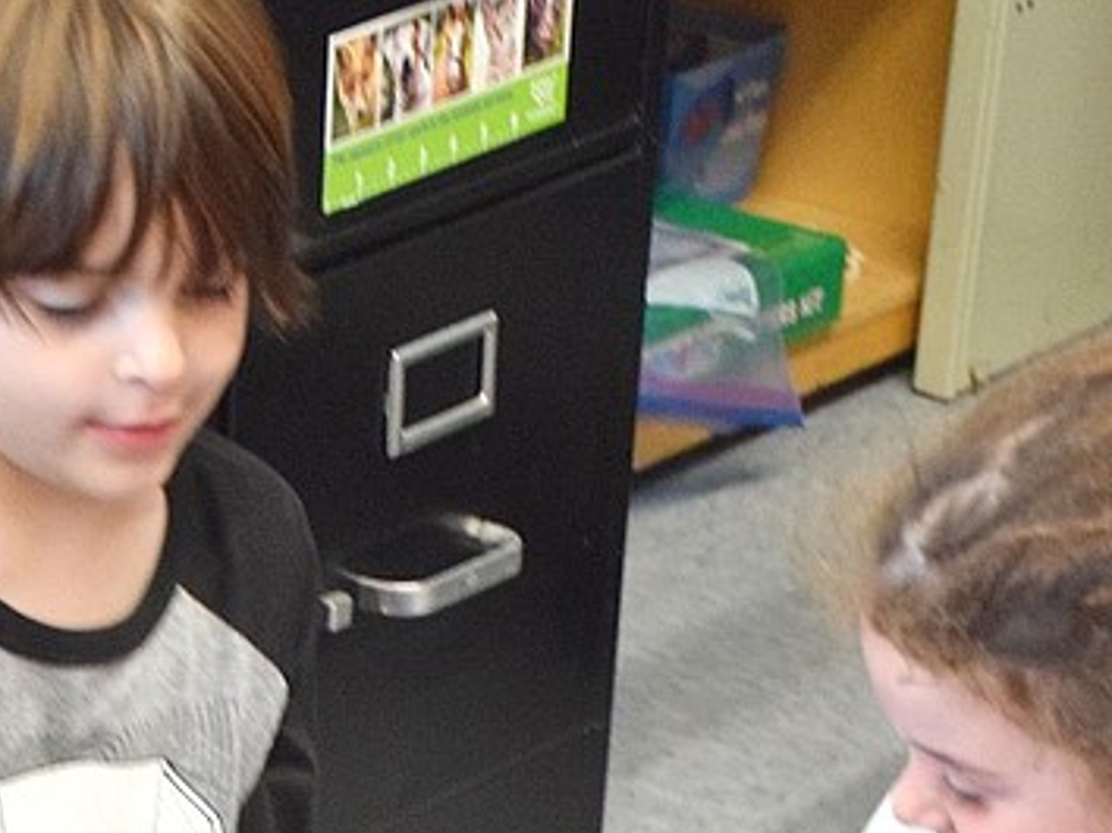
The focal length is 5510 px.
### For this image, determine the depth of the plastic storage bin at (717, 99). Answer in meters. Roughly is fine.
4.1

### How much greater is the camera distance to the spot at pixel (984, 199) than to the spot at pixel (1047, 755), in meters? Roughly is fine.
1.7

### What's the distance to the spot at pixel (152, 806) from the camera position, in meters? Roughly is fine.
2.7

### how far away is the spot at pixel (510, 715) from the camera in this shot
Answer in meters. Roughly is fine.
3.3

